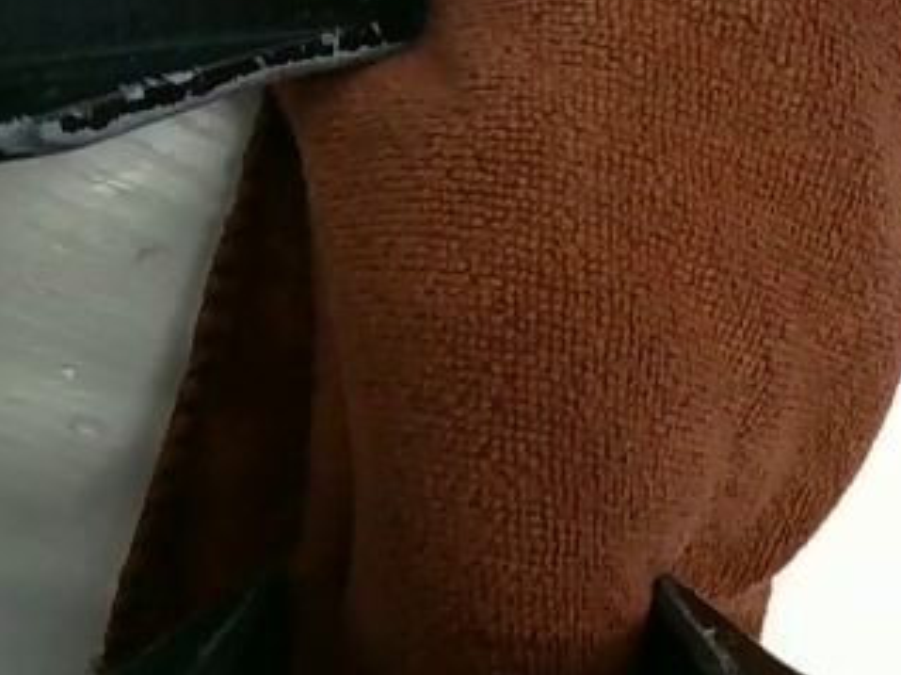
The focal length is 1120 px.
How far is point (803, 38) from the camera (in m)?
0.12
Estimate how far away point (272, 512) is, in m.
0.15
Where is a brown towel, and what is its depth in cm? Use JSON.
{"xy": [569, 283], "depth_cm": 11.6}
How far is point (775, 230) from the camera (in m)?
0.13
